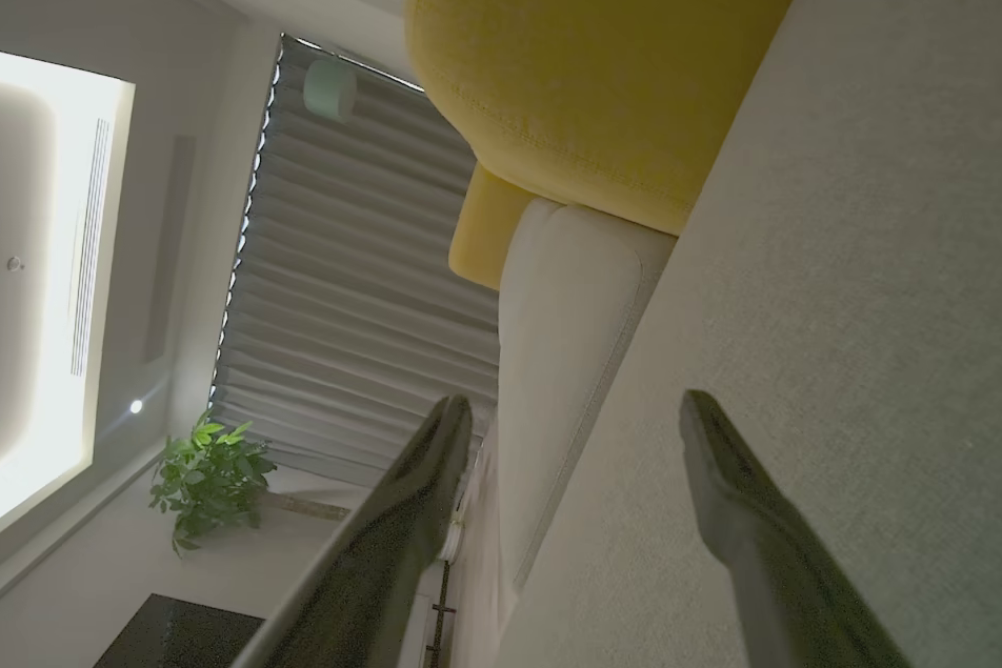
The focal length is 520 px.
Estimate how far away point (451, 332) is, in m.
3.966
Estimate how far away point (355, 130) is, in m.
3.458
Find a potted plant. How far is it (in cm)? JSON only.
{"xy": [214, 464], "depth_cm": 323.8}
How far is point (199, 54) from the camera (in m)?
2.972
